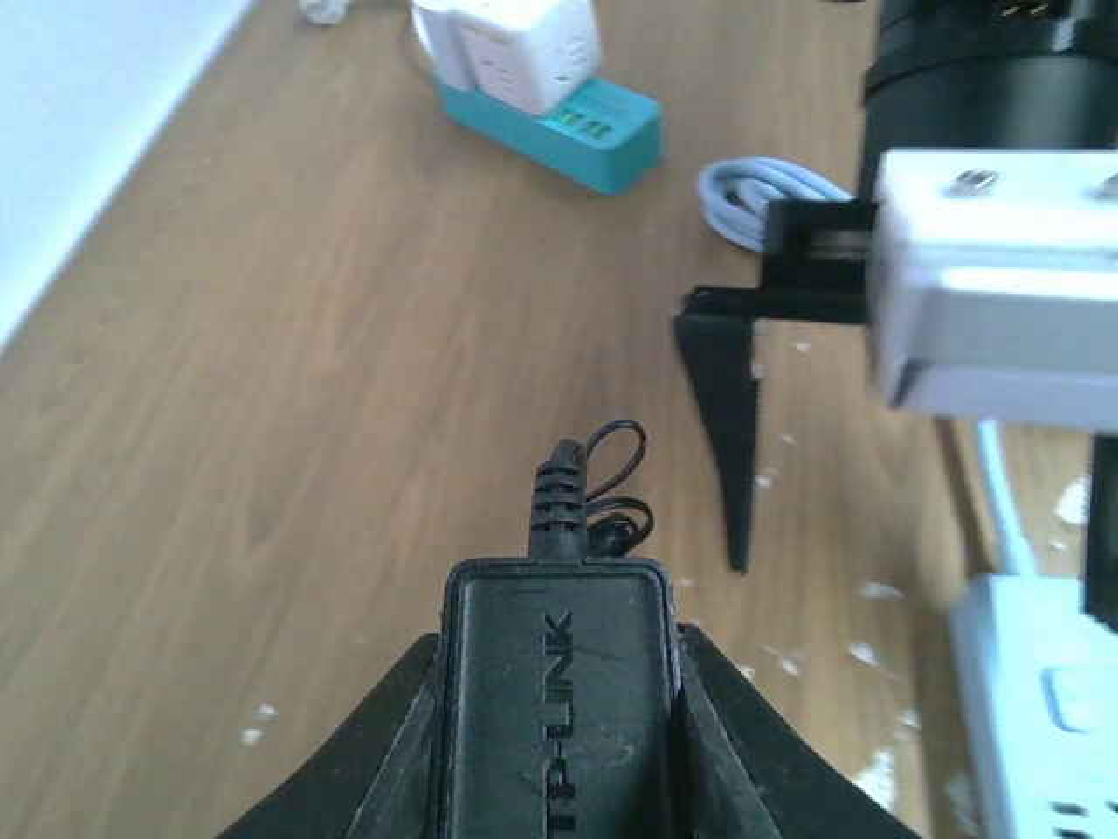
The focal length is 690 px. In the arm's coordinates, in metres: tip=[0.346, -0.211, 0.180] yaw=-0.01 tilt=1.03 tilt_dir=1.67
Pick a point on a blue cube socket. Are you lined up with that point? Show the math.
Blue cube socket: pixel (600, 138)
Spot straight below the gripper: (561, 672)
Offset right in the image ≈ 0.000 m
Offset up in the image ≈ 0.309 m
Image right, in the arm's axes = (cos(yaw), sin(yaw)) = (cos(-0.01), sin(-0.01)) = (1.000, -0.010)
Image up, in the arm's axes = (-sin(yaw), cos(yaw)) = (0.010, 1.000)
Move = offset right · image right + offset up · image up = 0.000 · (1.000, -0.010) + 0.309 · (0.010, 1.000) = (0.003, 0.309) m
New position = tip + move = (0.346, -0.211) + (0.003, 0.309) = (0.349, 0.098) m
Distance to move = √(0.003² + 0.309²) = 0.309 m
Lined up (within 0.02 m)? 0.309 ≥ 0.02, so no
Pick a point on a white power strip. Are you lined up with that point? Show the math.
White power strip: pixel (1035, 659)
Spot straight below the gripper: (561, 672)
Offset right in the image ≈ 0.122 m
Offset up in the image ≈ 0.029 m
Image right, in the arm's axes = (cos(yaw), sin(yaw)) = (cos(-0.01), sin(-0.01)) = (1.000, -0.010)
Image up, in the arm's axes = (-sin(yaw), cos(yaw)) = (0.010, 1.000)
Move = offset right · image right + offset up · image up = 0.122 · (1.000, -0.010) + 0.029 · (0.010, 1.000) = (0.122, 0.028) m
New position = tip + move = (0.346, -0.211) + (0.122, 0.028) = (0.468, -0.183) m
Distance to move = √(0.122² + 0.028²) = 0.125 m
Lined up (within 0.02 m)? 0.125 ≥ 0.02, so no
